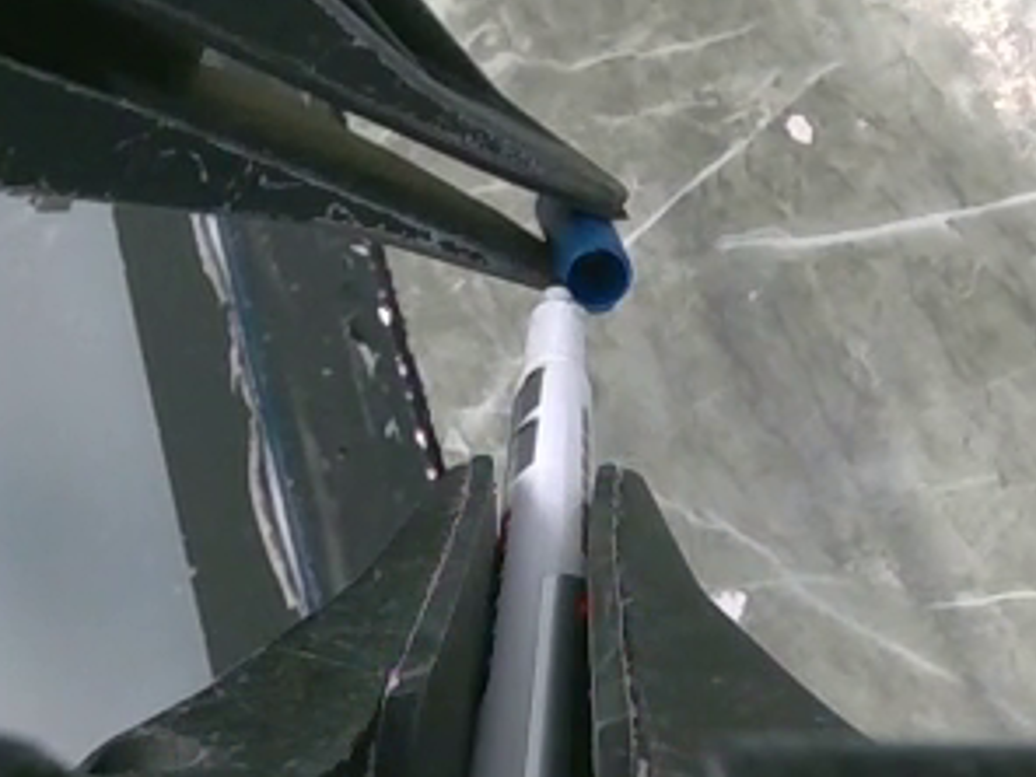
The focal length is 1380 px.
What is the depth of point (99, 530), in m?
0.481
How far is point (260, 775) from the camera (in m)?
0.073
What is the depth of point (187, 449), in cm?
44.7
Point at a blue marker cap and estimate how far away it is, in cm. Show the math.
Pixel: (593, 271)
Opposite edges: (578, 216), (604, 314)
Span in the image = √((604 − 578)² + (314 − 216)²) = 101 px
True span ≈ 1.6 cm
Depth = focal length × true span / span in the image = 1380 × 1.6 / 101 = 21.9 cm
